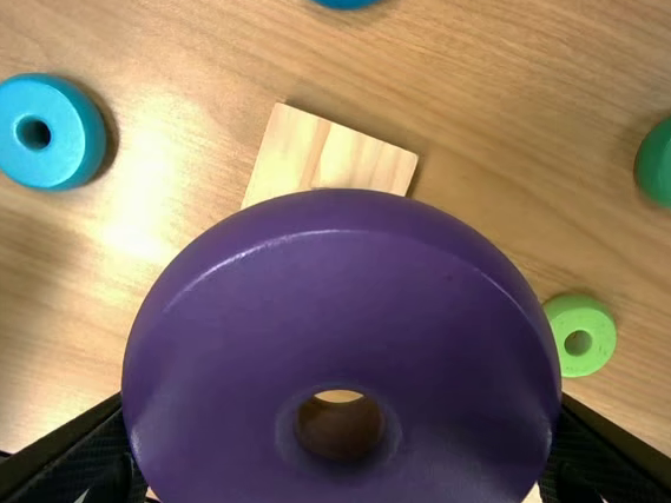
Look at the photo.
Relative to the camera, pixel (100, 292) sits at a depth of 29 cm.
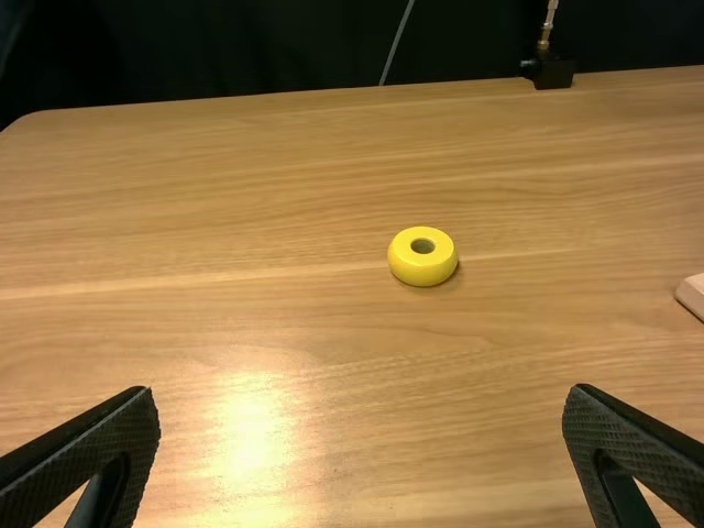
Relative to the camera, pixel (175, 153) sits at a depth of 46 cm.
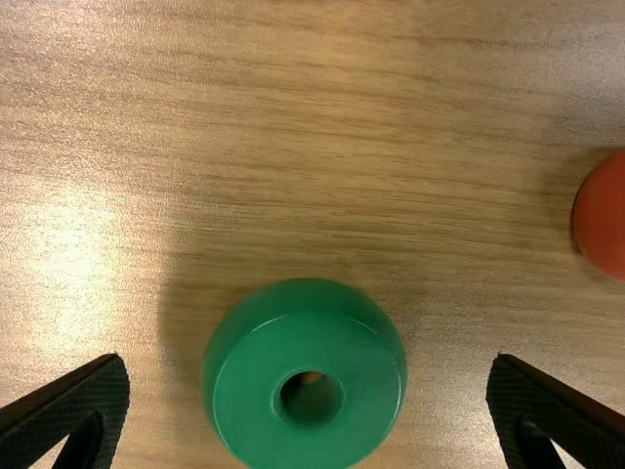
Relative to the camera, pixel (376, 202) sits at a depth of 11 cm.
